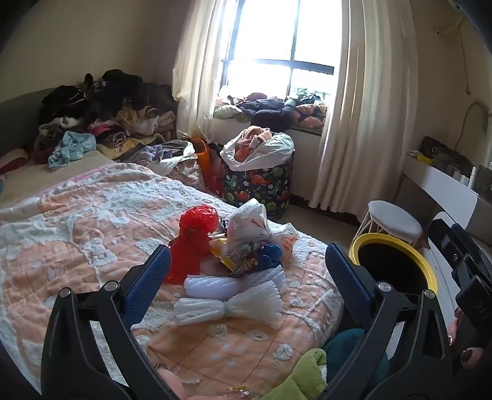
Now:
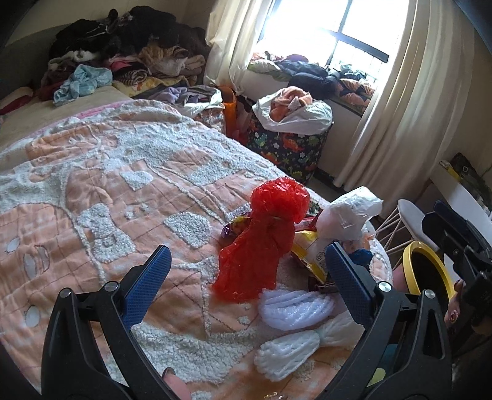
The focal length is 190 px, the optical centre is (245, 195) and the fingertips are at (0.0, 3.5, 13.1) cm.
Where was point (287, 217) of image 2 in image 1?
[198, 228]
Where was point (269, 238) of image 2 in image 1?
[190, 243]
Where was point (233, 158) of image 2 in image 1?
[185, 200]
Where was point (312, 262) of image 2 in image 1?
[225, 258]
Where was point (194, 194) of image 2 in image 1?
[154, 227]
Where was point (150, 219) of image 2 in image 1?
[127, 243]
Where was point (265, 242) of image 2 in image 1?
[187, 246]
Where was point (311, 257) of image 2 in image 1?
[223, 254]
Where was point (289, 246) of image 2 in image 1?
[205, 248]
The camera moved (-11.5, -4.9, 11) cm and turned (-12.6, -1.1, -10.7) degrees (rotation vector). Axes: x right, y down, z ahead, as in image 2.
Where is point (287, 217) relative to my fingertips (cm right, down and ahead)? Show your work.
Same point in image 1: (198, 228)
Lens distortion: small
Corrected for the turn = (198, 228) rotated by (12.6, 1.1, 10.7) degrees = (201, 177)
Parallax in x = 201 - 287 = -86 px
Pixels from centre = 201 - 245 = -44 px
Depth = (focal length * move right - pixels from centre * move ahead) / parallax = (190 * (-11.5) - (-44) * 11) / (-86) = (-2185 - (-484)) / (-86) = -1701 / (-86) = 19.8 cm
Right of the camera = (x - centre x) * depth / focal length = (287 - 245) * 19.8 / 190 = 4.4 cm
Down from the camera = (y - centre y) * depth / focal length = (217 - 195) * 19.8 / 190 = 2.3 cm
From the fingertips = (right, down, depth) - fingertips = (4.4, 2.3, 19.8) - (0.0, 3.5, 13.1) = (4.4, -1.2, 6.7) cm
Between the fingers? no
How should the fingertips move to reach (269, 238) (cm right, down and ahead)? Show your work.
Same point in image 1: (190, 243)
Lens distortion: too large to triangulate
Estimated depth ≈ 18.5 cm
Right of the camera = (x - centre x) * depth / focal length = (269 - 245) * 18.5 / 190 = 2.3 cm
Down from the camera = (y - centre y) * depth / focal length = (238 - 195) * 18.5 / 190 = 4.2 cm
From the fingertips = (right, down, depth) - fingertips = (2.3, 4.2, 18.5) - (0.0, 3.5, 13.1) = (2.3, 0.7, 5.4) cm
Between the fingers? no
